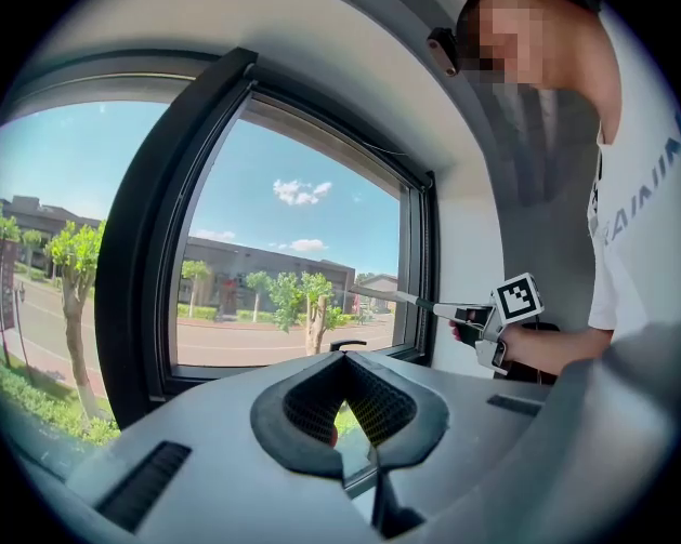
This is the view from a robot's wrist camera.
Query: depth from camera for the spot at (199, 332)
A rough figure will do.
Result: Its depth is about 0.28 m.
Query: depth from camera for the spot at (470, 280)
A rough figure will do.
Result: Its depth is about 0.54 m.
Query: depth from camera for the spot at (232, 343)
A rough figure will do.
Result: Its depth is about 0.32 m.
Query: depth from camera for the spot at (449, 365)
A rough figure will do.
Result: Its depth is about 0.54 m.
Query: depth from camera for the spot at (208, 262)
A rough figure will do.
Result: Its depth is about 0.30 m.
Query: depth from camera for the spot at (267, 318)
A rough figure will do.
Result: Its depth is about 0.38 m.
